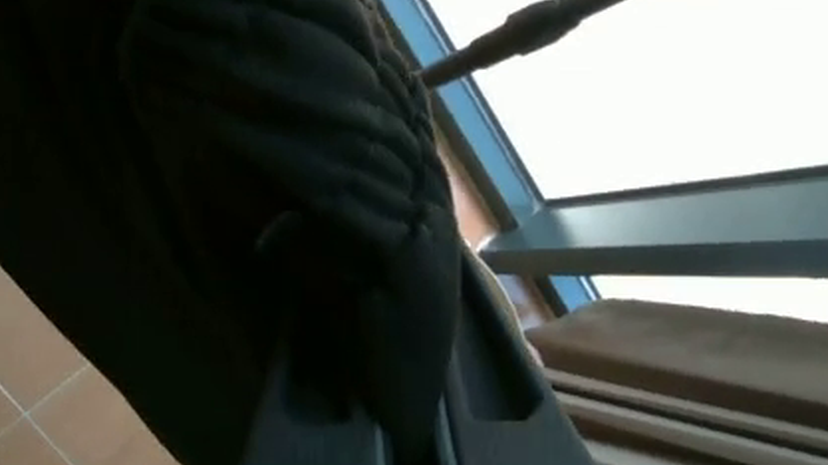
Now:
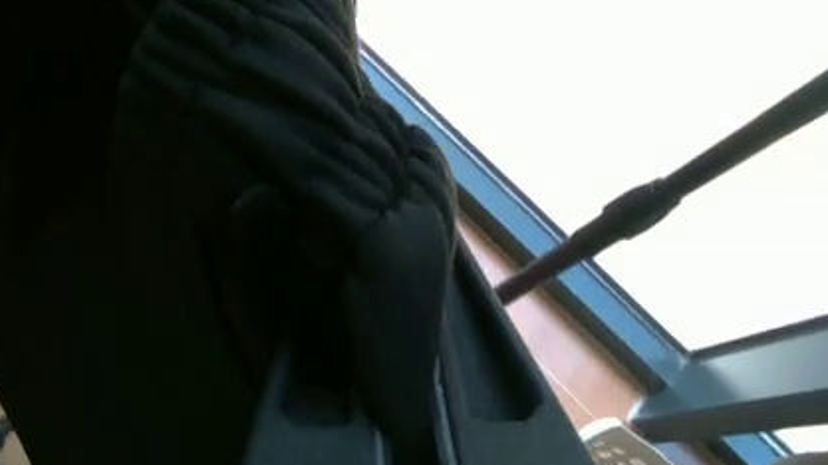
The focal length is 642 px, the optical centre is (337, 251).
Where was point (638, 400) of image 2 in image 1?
[490, 234]
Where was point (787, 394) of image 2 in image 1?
[610, 246]
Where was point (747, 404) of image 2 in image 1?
[577, 250]
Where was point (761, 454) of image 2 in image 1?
[576, 294]
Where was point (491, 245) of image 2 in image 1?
hidden
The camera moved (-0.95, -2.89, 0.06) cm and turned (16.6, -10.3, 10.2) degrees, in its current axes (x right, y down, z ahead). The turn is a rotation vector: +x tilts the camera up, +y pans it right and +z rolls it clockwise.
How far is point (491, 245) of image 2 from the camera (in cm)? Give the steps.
Match in image 1: hidden, so can't triangulate
Depth ≈ 131.1 cm
